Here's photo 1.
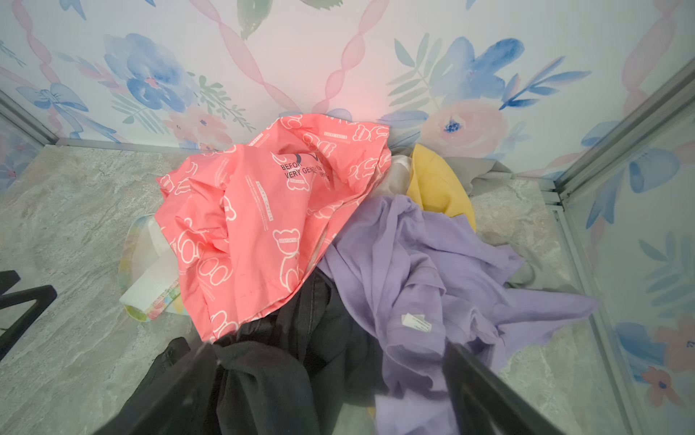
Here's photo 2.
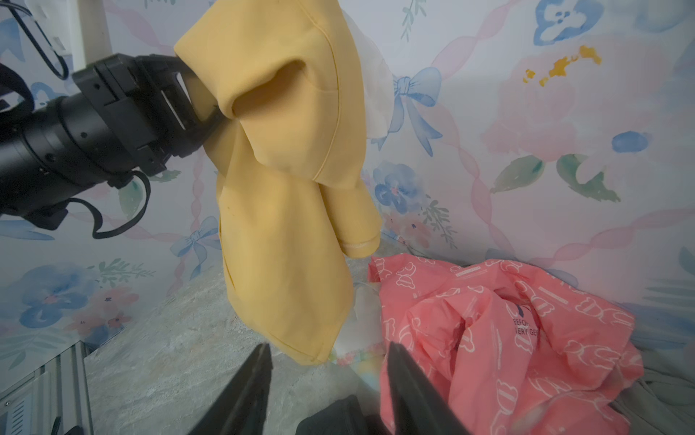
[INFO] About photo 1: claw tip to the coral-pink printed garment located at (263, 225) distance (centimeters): 17
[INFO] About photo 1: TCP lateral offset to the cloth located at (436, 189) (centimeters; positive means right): +17
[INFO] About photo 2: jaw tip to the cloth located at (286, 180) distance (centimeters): 15
